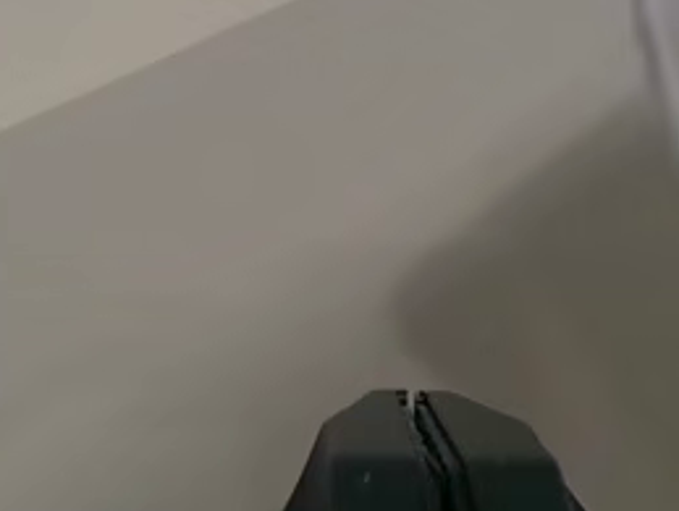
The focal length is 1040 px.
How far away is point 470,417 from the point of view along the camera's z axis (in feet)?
0.287

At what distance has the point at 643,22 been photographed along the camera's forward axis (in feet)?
0.369

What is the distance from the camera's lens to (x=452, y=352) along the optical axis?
154mm

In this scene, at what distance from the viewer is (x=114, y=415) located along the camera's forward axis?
0.146 meters

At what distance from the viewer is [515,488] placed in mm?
71

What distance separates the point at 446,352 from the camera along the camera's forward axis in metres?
0.155

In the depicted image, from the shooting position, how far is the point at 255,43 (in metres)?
0.243

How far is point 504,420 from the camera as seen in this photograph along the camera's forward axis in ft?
0.285
